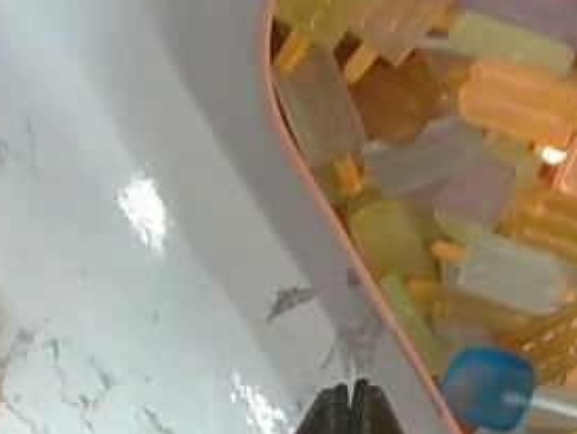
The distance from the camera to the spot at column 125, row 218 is 215 millimetres.
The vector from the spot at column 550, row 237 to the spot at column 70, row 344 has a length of 126 millimetres.
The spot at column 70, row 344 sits 220 millimetres from the camera.
